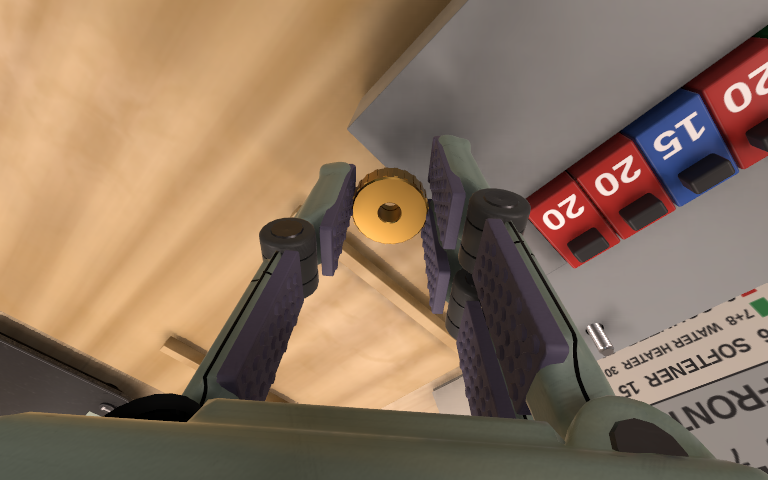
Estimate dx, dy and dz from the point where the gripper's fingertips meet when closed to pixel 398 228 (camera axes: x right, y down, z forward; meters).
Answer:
(0.004, 0.007, 0.014)

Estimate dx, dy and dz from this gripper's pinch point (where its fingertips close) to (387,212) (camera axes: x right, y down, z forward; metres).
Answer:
(-0.001, 0.000, 0.019)

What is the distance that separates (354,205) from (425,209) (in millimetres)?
27

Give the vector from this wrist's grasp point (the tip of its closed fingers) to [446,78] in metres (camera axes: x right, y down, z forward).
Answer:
(0.023, -0.053, 0.014)

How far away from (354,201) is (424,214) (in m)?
0.028

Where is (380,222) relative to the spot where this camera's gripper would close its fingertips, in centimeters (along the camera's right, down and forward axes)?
(-0.4, 0.4, 1.3)

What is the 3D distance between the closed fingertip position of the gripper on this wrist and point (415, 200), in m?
0.013

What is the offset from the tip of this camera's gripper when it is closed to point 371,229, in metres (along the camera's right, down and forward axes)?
(-0.007, 0.007, 0.015)

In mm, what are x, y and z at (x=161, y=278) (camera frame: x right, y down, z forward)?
(-185, 32, 299)

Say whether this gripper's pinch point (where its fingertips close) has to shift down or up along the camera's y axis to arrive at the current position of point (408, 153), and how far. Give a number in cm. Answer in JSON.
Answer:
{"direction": "up", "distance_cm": 2.8}

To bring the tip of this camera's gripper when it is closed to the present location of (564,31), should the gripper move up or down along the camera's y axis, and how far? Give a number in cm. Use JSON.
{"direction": "up", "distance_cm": 6.6}

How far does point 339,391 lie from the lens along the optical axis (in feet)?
1.217

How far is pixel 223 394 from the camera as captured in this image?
6.1 cm

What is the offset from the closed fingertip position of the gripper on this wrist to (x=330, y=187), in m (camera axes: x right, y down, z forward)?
(-0.020, -0.006, -0.010)

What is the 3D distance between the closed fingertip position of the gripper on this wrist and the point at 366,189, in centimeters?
1.3

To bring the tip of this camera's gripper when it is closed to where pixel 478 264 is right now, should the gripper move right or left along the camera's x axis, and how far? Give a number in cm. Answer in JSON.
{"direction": "right", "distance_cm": 2.1}

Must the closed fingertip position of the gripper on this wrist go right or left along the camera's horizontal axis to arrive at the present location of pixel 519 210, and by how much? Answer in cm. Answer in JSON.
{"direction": "right", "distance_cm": 3.0}

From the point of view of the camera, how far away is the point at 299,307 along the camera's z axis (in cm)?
9.4

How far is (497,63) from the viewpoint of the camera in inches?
5.52

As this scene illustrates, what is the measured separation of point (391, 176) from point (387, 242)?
0.029 m
